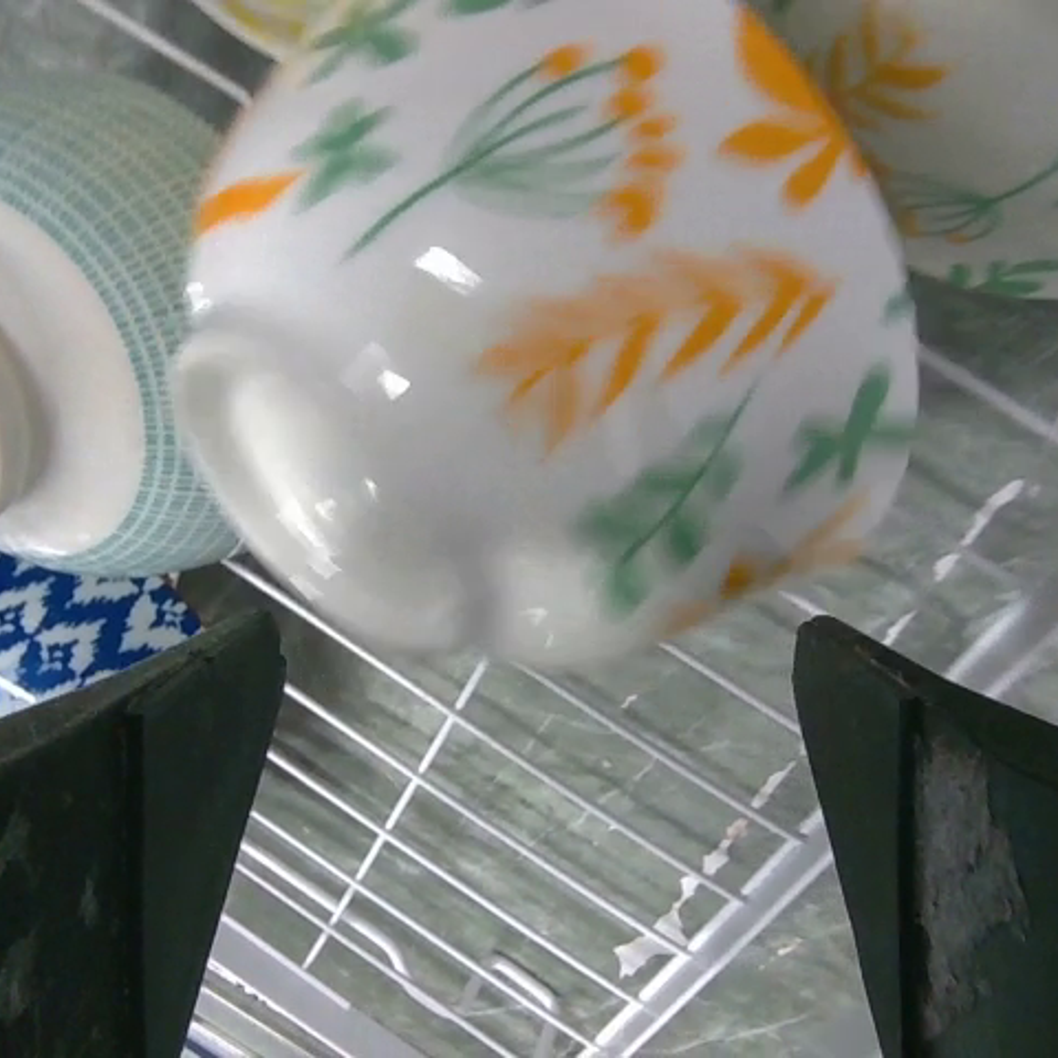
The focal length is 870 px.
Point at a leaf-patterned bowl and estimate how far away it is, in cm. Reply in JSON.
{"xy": [536, 384], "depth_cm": 10.0}
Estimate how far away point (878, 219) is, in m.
0.10
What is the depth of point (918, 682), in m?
0.11
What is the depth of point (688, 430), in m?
0.10
